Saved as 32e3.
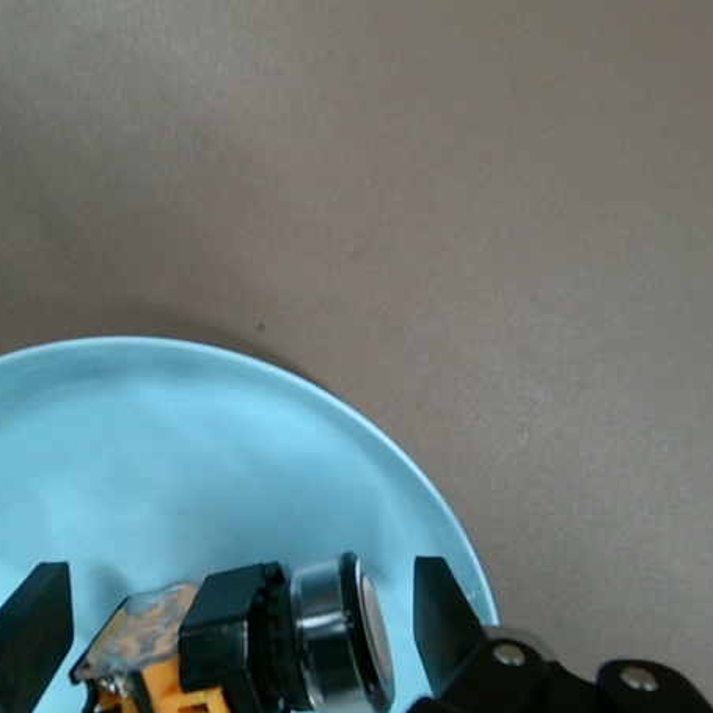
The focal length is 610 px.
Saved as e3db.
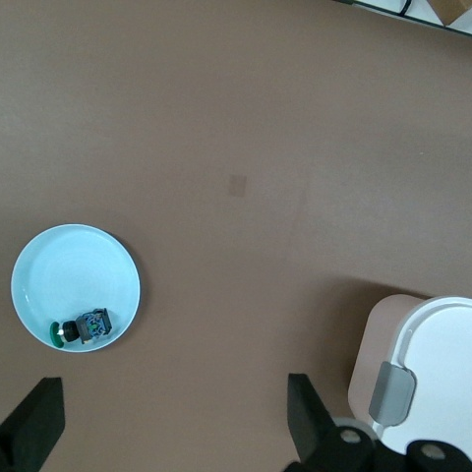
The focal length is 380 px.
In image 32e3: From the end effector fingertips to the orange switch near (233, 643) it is 3.2 cm.
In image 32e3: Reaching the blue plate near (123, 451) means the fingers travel 3.3 cm to the left, 3.4 cm up and 0.2 cm forward.
